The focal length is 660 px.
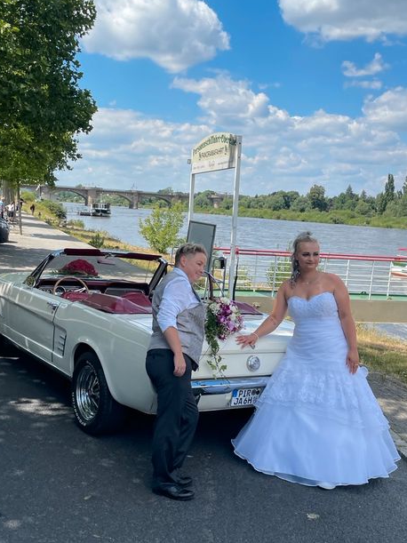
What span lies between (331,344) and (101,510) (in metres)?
2.05

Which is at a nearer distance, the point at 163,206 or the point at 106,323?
the point at 106,323

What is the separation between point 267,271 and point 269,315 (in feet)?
40.9

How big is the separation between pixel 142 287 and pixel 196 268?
2408 millimetres

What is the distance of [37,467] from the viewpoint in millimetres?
4569

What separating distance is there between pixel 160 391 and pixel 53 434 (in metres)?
1.56

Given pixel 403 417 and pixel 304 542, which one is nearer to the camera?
pixel 304 542

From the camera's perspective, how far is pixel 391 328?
60.2 ft

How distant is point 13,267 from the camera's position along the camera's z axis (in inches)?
723

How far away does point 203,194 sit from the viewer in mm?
20838

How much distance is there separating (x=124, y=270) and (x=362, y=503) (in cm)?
354

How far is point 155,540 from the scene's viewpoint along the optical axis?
12.0ft

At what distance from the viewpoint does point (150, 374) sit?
13.8 feet

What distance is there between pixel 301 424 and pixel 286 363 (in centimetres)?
50

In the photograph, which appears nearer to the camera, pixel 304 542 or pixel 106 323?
pixel 304 542

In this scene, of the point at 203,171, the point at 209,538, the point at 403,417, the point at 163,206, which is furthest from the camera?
the point at 163,206

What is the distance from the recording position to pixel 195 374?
4.78m

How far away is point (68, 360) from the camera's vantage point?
5.64 m

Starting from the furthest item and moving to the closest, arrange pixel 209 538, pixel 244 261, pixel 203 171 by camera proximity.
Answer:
pixel 244 261 → pixel 203 171 → pixel 209 538

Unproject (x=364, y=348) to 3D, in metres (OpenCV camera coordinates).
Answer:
(2.70, 1.30, 11.07)

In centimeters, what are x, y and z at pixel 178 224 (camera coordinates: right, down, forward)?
(-95, -175, 2495)

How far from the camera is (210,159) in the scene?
11.8 meters

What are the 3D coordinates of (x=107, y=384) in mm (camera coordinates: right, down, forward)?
(-725, 856, 4967)
